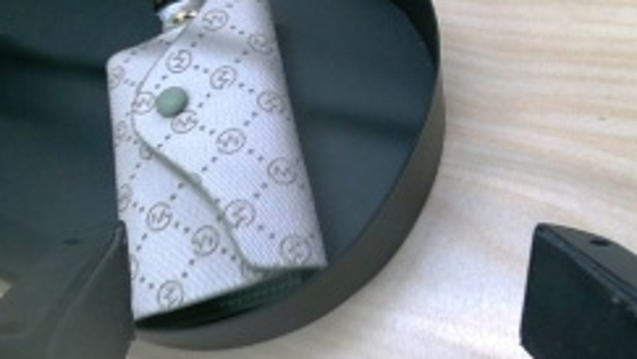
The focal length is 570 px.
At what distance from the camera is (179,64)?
184 mm

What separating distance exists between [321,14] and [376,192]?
74mm

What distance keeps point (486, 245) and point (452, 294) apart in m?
0.017

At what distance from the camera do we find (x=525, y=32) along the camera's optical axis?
190 millimetres

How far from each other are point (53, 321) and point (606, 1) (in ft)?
0.610

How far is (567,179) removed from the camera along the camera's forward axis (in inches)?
6.52

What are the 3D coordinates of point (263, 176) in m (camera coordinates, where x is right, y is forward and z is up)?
(-0.016, 0.160, 0.001)

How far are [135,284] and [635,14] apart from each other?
17.1cm

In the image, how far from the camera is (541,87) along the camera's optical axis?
18.0cm

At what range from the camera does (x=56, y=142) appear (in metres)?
0.221

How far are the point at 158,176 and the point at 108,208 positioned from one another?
0.133 feet

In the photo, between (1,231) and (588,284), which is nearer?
(588,284)

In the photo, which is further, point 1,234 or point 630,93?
point 1,234

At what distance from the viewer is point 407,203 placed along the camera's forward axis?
15.8 centimetres

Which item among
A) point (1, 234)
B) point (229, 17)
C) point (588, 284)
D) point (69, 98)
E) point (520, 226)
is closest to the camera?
point (588, 284)

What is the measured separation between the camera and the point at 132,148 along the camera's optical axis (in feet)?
0.594

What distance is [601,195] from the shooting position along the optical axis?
161 millimetres

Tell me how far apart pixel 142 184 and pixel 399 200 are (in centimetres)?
7.9

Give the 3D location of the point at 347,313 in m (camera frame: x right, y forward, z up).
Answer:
(0.008, 0.164, -0.039)

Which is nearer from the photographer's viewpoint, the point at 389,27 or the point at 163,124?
the point at 163,124

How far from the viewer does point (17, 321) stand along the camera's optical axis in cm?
6.6

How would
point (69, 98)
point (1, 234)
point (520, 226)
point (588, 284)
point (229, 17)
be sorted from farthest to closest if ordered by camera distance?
1. point (69, 98)
2. point (1, 234)
3. point (229, 17)
4. point (520, 226)
5. point (588, 284)

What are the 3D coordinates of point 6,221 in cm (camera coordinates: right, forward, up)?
(-12.1, 21.1, -1.6)
